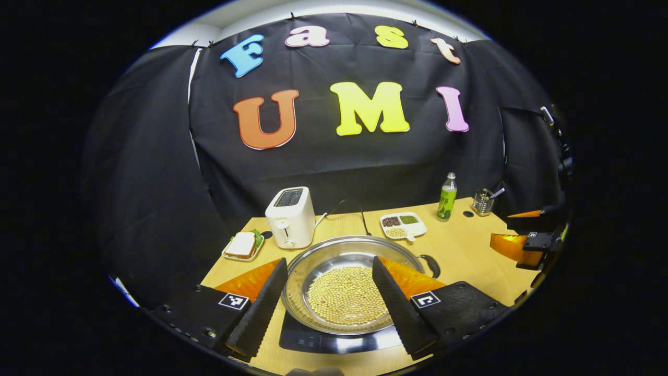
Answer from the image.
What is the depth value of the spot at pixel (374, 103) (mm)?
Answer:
600 millimetres
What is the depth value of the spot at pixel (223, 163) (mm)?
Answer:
665 millimetres
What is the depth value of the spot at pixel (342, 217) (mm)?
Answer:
679 millimetres
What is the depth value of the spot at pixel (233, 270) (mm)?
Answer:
400 millimetres
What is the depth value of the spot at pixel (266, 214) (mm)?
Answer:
464 millimetres
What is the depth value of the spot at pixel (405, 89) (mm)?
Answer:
568 millimetres
